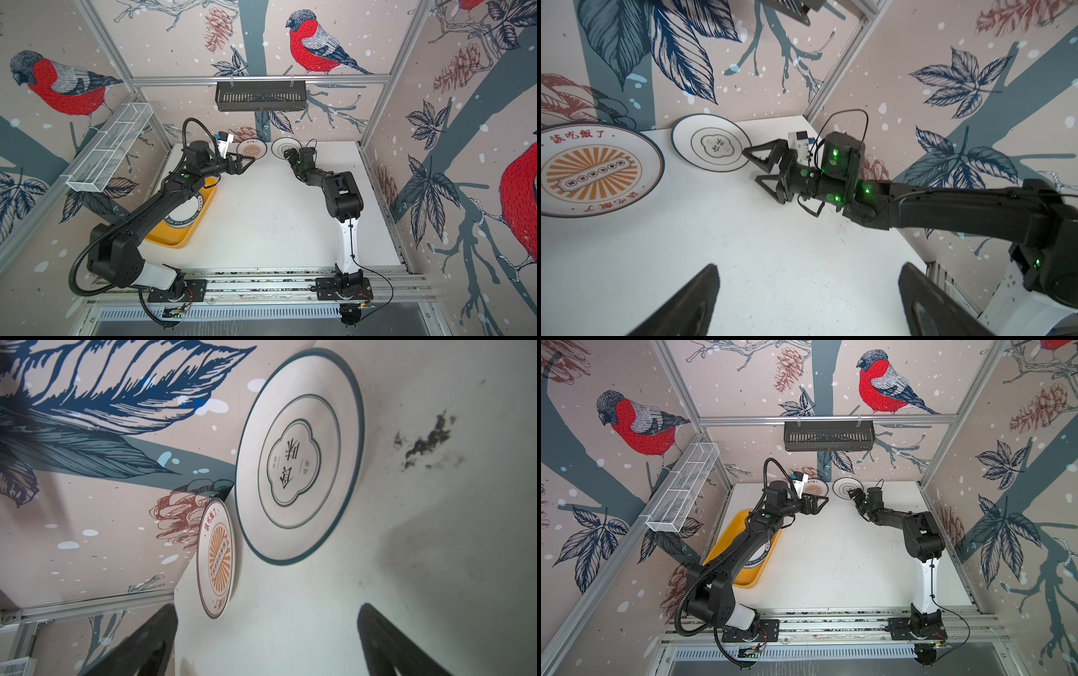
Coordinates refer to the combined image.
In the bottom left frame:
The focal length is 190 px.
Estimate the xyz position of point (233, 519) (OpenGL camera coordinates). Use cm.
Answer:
(-5.4, -2.1, -30.0)

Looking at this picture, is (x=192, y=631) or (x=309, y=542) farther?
(x=192, y=631)

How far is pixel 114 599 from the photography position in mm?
612

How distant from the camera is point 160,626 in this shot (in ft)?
0.26

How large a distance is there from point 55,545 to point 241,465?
1.321ft

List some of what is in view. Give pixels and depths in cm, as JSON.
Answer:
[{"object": "black-rimmed emblem plate", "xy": [299, 456], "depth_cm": 17.4}, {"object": "orange sunburst plate", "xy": [216, 558], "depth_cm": 32.9}]

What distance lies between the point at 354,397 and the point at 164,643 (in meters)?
0.16

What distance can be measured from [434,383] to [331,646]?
0.17 m

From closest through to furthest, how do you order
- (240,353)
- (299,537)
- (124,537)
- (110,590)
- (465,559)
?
1. (465,559)
2. (299,537)
3. (240,353)
4. (124,537)
5. (110,590)

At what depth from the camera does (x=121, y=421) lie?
8.42 inches

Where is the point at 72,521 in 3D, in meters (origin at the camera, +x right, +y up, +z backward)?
(-0.332, -0.026, -0.320)

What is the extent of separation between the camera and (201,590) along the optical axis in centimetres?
35.1

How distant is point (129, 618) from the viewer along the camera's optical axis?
24.79 inches

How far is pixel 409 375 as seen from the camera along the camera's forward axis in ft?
0.36

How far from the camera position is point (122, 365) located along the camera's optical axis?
17.6cm

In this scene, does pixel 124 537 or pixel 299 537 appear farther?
pixel 124 537

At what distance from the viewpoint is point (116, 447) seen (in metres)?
0.24

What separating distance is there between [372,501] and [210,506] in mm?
285
